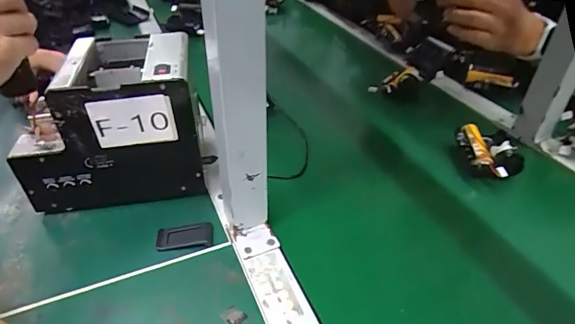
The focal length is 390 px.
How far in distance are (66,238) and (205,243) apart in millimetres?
141

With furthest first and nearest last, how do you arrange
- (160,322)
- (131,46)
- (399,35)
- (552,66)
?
(399,35) → (552,66) → (131,46) → (160,322)

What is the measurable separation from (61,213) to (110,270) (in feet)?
0.354

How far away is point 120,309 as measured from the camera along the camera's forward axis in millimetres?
343

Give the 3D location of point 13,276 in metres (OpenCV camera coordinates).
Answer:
(-0.256, 0.106, 0.360)

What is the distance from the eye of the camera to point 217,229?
1.343 feet

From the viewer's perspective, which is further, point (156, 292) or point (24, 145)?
point (24, 145)

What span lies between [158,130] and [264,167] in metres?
0.116

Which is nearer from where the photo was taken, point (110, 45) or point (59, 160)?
point (59, 160)

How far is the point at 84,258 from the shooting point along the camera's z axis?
0.372m

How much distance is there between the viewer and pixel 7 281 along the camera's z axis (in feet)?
1.167

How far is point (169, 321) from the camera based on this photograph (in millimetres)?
336

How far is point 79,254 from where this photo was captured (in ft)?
1.233

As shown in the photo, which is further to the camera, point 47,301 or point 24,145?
point 24,145

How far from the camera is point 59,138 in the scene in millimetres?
391

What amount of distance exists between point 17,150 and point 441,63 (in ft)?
2.100

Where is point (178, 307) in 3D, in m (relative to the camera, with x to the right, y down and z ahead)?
(-0.097, 0.129, 0.342)

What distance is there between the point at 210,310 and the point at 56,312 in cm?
13.4

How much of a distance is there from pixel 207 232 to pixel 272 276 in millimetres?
85

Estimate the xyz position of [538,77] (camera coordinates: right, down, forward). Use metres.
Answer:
(0.339, -0.114, 0.523)

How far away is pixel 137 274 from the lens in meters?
0.362

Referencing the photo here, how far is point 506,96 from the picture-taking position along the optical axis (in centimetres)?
65.5

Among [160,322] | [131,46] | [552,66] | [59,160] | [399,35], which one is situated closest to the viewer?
[160,322]
